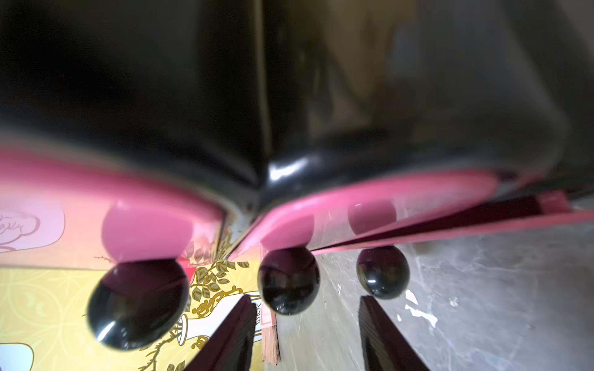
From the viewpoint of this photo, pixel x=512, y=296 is 9.8 centimetres away.
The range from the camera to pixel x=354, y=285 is 20.2 centimetres.
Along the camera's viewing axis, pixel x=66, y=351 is 46.0 centimetres out.
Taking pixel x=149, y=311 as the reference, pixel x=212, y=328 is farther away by 49.2 centimetres.
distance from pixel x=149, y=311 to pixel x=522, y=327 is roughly 15.9 centimetres
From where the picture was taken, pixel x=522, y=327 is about 9.5 centimetres away.
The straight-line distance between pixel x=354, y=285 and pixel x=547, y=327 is 13.1 centimetres.
